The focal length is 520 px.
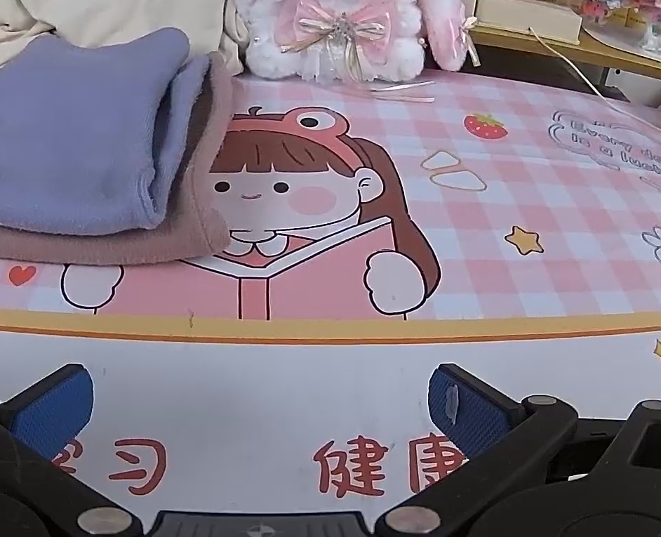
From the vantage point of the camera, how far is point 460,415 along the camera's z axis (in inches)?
4.67

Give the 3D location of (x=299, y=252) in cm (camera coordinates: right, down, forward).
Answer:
(-1.7, -0.9, 28.6)

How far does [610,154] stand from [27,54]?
0.50 metres

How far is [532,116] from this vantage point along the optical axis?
43.6 centimetres

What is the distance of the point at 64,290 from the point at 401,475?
0.19 metres

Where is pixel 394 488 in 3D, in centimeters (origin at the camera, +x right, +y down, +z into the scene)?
(2.8, 8.8, 19.6)

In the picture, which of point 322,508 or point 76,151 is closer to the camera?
point 322,508

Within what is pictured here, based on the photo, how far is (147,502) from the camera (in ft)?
0.59

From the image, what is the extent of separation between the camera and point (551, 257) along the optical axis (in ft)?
1.00

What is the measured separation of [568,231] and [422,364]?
0.519 ft

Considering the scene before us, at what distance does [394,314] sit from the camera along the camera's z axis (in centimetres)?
26.1

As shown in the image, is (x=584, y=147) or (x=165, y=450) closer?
(x=165, y=450)

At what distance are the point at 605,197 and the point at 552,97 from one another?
0.17 metres

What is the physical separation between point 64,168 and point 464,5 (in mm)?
415

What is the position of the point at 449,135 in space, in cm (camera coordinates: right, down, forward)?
(9.4, -10.2, 39.3)

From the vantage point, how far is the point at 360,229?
30.4 cm

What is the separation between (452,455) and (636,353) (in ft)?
0.43

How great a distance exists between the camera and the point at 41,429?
8.9 cm

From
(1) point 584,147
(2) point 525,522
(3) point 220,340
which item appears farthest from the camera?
(1) point 584,147

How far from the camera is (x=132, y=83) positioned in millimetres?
317

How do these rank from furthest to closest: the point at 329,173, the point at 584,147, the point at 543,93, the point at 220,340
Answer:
the point at 543,93 > the point at 584,147 > the point at 329,173 > the point at 220,340

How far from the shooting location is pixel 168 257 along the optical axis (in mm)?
259

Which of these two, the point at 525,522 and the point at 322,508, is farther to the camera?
the point at 322,508
